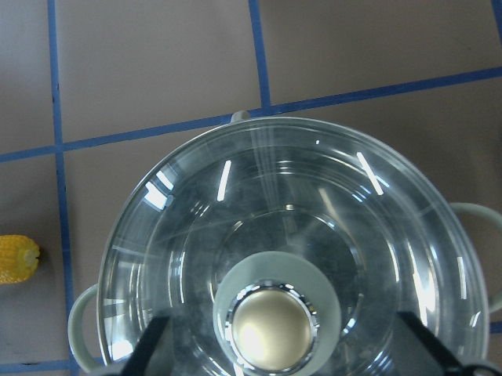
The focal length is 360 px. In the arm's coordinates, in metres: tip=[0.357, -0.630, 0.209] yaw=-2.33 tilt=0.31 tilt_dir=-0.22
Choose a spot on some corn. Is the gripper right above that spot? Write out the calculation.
Corn: at (20, 252)
Going straight down, the gripper lands at: (282, 317)
Gap right in the image: about -0.286 m
Gap up in the image: about 0.032 m
Image right, in the arm's axes = (cos(yaw), sin(yaw)) = (cos(-2.33), sin(-2.33)) = (-0.688, -0.725)
Image up, in the arm's axes = (-sin(yaw), cos(yaw)) = (0.725, -0.688)
Move = gap right * image right + gap up * image up = -0.286 * (-0.688, -0.725) + 0.032 * (0.725, -0.688) = (0.220, 0.185) m
Goal = tip + move = (0.357, -0.630) + (0.220, 0.185) = (0.577, -0.445) m
Length of the move = sqrt(0.220^2 + 0.185^2) = 0.287 m
Lined up (within 0.02 m)? 0.287 >= 0.02, so no
